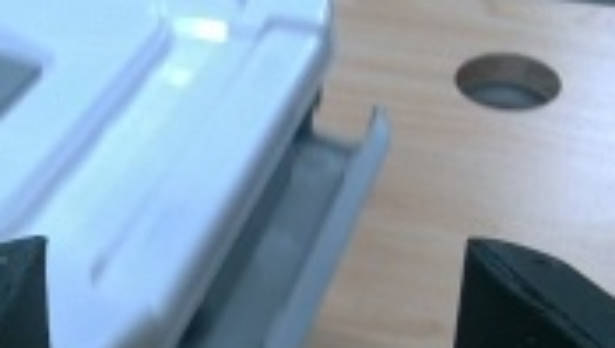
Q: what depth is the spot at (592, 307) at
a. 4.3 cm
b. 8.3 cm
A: b.
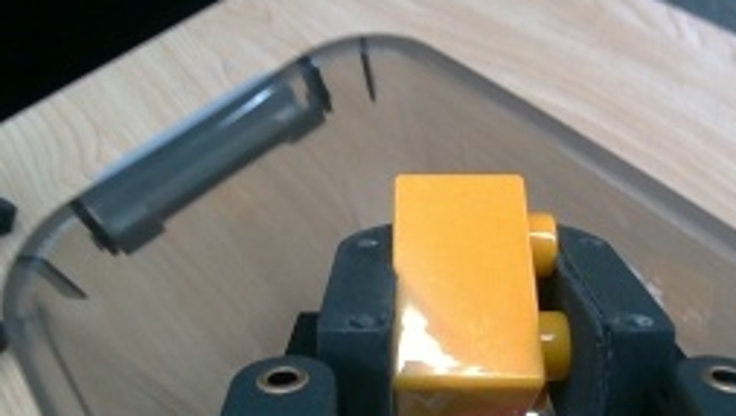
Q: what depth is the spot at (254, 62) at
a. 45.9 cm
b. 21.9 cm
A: a.
